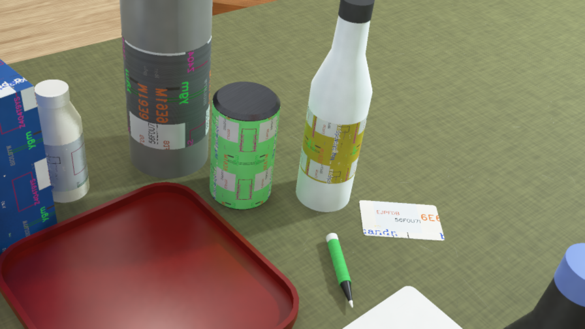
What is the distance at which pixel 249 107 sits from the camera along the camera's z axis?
612mm

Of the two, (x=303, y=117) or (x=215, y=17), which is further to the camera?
(x=215, y=17)

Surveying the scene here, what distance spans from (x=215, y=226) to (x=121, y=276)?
4.25 inches

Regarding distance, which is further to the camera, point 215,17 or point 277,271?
point 215,17

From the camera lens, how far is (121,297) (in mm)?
570

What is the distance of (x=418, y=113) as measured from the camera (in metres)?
0.860

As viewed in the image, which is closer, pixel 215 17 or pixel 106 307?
pixel 106 307

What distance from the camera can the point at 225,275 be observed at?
0.603 meters

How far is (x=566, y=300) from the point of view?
0.338 metres

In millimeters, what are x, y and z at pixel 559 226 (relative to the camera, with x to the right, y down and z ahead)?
(294, 69, 711)

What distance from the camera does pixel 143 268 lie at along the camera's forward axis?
0.599 meters

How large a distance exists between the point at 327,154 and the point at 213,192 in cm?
12.8

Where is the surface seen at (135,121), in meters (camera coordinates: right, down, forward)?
(-0.163, -0.045, 0.671)

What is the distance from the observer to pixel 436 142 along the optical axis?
812 millimetres

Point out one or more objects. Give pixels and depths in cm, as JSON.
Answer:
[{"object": "card", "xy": [401, 220], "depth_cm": 69.0}, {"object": "bottle", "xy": [337, 113], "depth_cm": 61.0}, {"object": "marker", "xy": [339, 266], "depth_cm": 61.6}]

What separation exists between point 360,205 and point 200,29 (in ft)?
0.830

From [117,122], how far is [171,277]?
0.846 ft

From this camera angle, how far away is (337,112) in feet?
1.999
